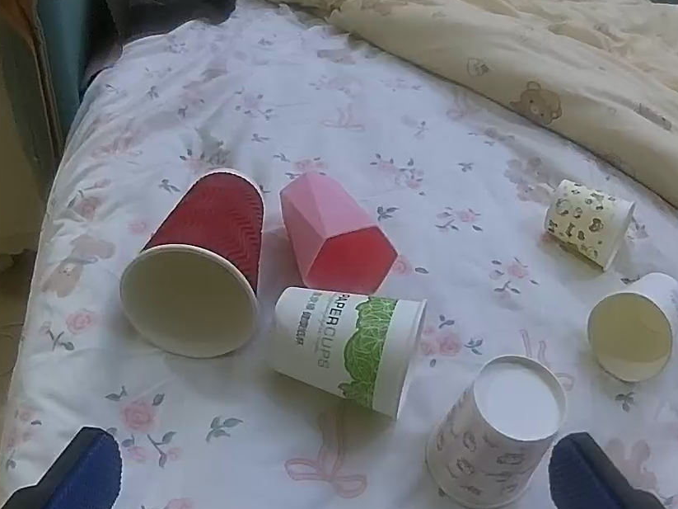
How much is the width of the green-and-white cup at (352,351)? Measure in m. Roughly 0.079 m.
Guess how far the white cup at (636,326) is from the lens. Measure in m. Roughly 0.318 m.
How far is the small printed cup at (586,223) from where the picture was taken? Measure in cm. Roughly 40.1 cm.
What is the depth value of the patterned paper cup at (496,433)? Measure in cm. Roughly 22.9 cm.
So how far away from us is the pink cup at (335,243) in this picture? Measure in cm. Roughly 32.5 cm.
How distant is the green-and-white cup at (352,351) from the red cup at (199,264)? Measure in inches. Roughly 3.8 in.
